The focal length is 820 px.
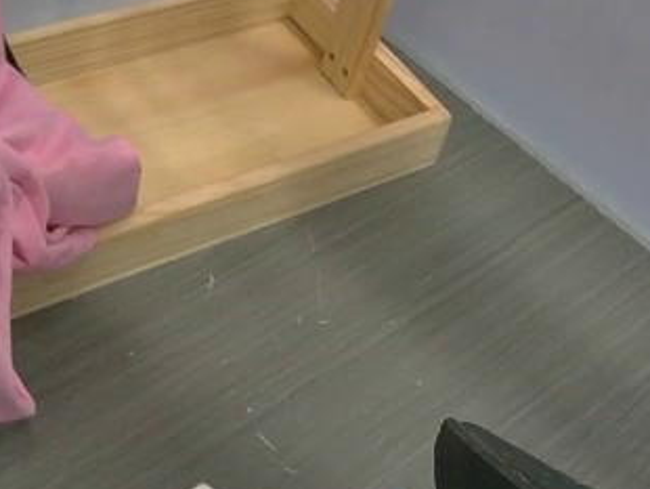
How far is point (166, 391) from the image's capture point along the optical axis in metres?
0.544

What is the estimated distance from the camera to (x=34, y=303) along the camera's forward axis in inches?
21.96

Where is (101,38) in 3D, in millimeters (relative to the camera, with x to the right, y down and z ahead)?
(-195, -179, 721)

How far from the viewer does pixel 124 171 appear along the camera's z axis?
1.676 ft

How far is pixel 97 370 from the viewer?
0.543 m

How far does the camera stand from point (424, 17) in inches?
35.12

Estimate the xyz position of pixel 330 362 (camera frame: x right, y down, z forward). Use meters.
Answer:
(0.003, 0.084, 0.587)

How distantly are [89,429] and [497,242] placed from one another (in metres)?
0.365

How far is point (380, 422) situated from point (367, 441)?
1.8 cm

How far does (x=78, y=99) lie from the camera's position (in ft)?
2.326

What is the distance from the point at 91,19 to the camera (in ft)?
2.334

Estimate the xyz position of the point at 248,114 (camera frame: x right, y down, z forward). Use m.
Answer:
(-0.068, -0.112, 0.735)

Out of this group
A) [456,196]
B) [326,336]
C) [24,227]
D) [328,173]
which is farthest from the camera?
[456,196]

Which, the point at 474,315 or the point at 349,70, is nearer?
the point at 474,315

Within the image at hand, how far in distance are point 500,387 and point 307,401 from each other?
14.2 cm

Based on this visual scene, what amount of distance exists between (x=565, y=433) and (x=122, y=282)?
332 mm

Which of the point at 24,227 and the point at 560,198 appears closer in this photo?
the point at 24,227

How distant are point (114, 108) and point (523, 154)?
14.35 inches

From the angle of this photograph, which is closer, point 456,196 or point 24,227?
point 24,227

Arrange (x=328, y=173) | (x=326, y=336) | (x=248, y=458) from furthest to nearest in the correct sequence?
(x=328, y=173) > (x=326, y=336) > (x=248, y=458)

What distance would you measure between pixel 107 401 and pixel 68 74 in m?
0.329

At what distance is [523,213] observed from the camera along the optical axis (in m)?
0.727

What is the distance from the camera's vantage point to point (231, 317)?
59.5 cm
